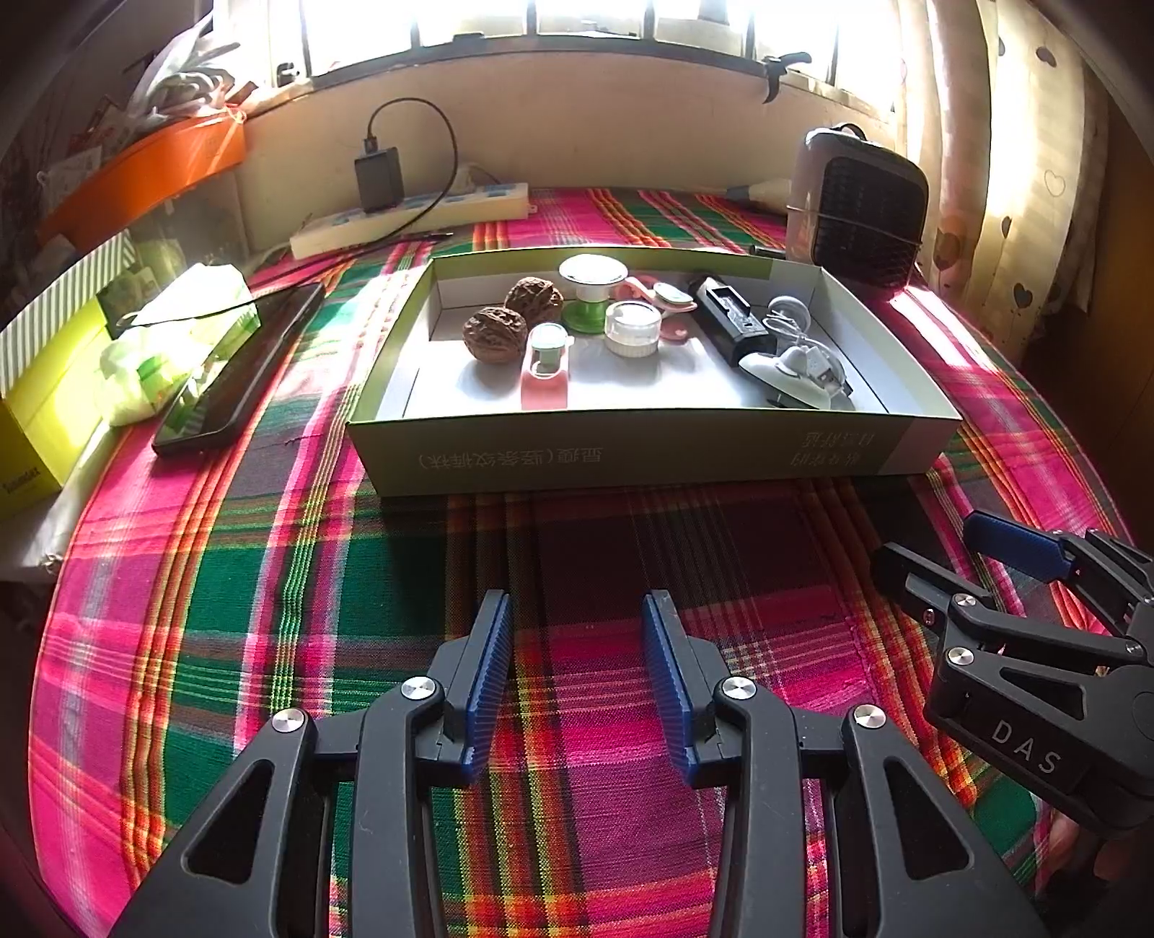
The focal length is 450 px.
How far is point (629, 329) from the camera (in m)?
0.198
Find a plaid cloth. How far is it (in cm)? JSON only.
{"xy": [239, 576], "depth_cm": 13.2}
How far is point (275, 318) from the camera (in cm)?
25.0
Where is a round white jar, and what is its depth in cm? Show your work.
Position in the image: (633, 327)
Edges: (604, 327), (660, 332)
Size in pixels = √((660 − 604)² + (332 − 327)²) = 56 px
Actual size ≈ 2.7 cm
Distance = focal length × actual size ÷ size in pixels = 450 × 2.7 ÷ 56 = 21.7 cm
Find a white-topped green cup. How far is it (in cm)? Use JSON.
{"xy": [593, 289], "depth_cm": 20.3}
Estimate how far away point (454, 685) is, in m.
0.080
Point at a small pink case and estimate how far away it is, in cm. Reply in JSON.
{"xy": [547, 368], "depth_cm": 17.2}
